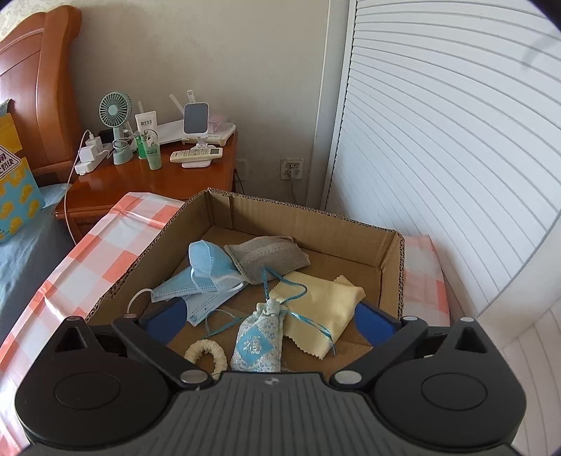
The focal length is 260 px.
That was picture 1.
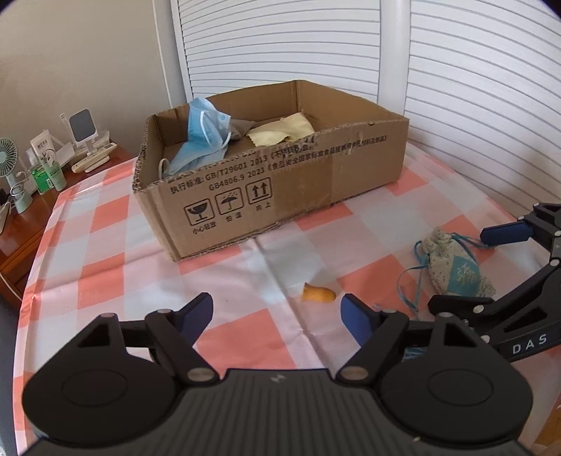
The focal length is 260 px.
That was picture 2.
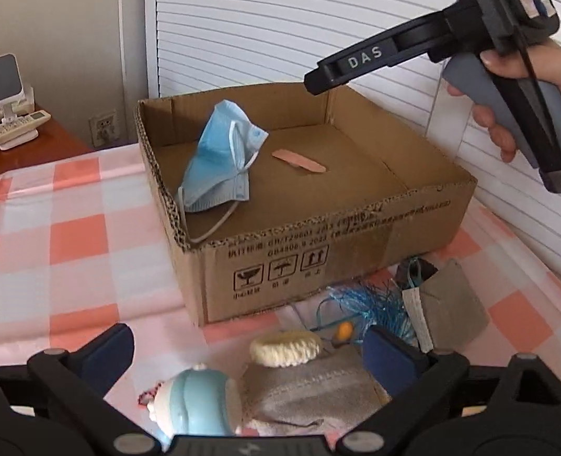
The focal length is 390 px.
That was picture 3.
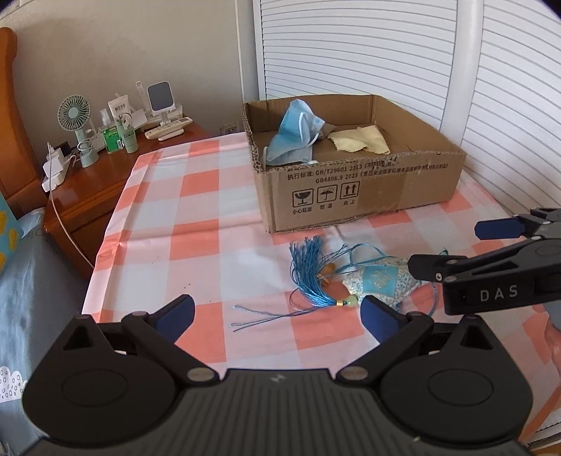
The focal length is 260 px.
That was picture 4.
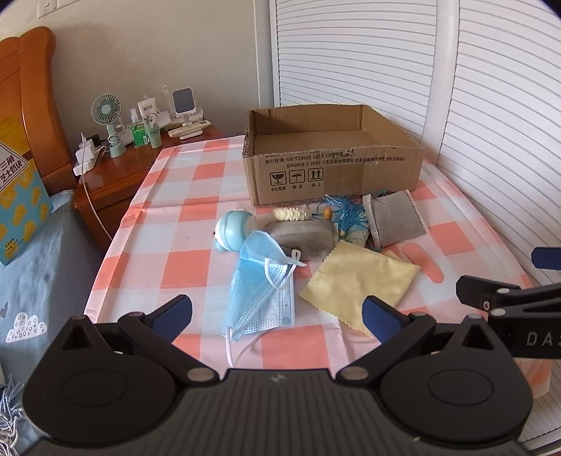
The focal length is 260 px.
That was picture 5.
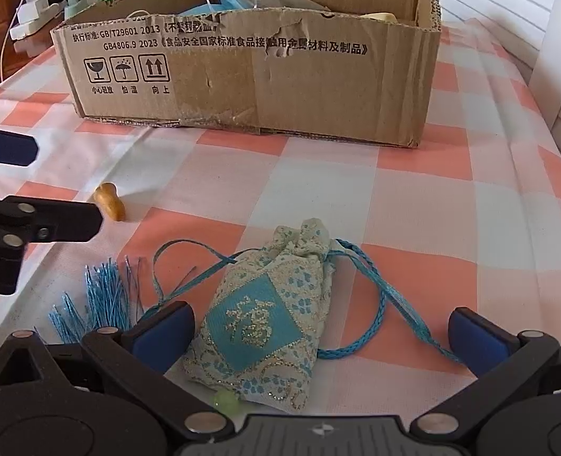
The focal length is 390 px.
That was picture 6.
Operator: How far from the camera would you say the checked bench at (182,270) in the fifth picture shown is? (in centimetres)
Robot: 28.5 cm.
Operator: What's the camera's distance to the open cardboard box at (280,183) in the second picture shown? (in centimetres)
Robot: 20.5 cm.
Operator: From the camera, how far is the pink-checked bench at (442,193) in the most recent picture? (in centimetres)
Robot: 19.7 cm.
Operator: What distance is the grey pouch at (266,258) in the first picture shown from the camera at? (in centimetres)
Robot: 29.3 cm.
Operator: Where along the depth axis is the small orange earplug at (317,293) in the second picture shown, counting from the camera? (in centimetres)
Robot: 17.5 cm.
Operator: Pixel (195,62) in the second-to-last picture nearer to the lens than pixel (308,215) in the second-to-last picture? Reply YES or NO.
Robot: NO.
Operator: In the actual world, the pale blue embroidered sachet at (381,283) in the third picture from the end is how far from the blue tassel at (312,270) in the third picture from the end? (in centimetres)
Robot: 6.4 cm.
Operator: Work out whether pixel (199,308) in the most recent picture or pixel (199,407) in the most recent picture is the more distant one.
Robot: Pixel (199,308) in the most recent picture.
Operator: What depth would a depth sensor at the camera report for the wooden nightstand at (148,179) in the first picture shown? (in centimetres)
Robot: 58.9 cm.
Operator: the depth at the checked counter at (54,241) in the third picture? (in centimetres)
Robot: 31.3 cm.
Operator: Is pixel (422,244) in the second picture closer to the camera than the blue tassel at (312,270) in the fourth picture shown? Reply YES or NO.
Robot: YES.
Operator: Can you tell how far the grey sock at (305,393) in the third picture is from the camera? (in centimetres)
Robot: 21.4 cm.
